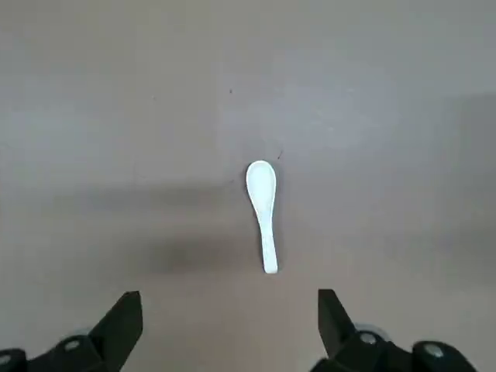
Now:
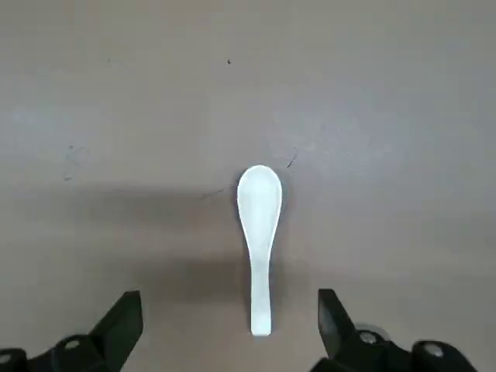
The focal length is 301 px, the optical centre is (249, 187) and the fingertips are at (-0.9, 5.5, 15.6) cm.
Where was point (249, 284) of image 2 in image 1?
[260, 239]
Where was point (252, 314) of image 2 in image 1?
[264, 257]
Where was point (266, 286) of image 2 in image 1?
[272, 238]
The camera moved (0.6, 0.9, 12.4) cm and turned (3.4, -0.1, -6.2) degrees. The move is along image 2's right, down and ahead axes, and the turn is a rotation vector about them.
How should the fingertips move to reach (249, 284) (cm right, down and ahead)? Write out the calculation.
Same point in image 1: (260, 239)
Lens distortion: small
Corrected for the turn = (260, 239) rotated by (-3.4, 0.1, 6.2) degrees = (254, 259)
Shift in y = 259 − 284 = -25 px
Pixels from centre = 259 − 187 = 72 px
Depth = (focal length × move down − pixels from centre × move ahead) / shift = (301 × 0.9 − 72 × 12.4) / (-25) = (270.9 − 892.8) / (-25) = -621.9 / (-25) = 24.9 cm
Right of the camera = (x − centre x) × depth / focal length = (249 − 249) × 24.9 / 301 = 0.0 cm
Down from the camera = (y − centre y) × depth / focal length = (284 − 187) × 24.9 / 301 = 8.0 cm
From the fingertips = (right, down, depth) − fingertips = (0.0, 8.0, 24.9) − (-0.9, 5.5, 15.6) = (0.9, 2.5, 9.3) cm
Between the fingers? no
